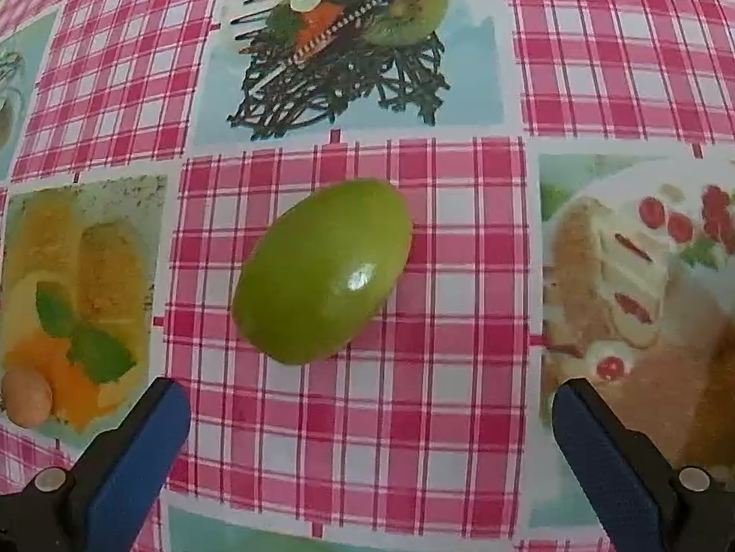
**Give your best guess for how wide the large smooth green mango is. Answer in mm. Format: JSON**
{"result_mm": 35}

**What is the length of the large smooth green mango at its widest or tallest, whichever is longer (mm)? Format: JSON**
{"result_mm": 55}

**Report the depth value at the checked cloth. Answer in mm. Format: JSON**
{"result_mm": 133}

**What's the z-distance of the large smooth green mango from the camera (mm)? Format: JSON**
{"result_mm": 110}

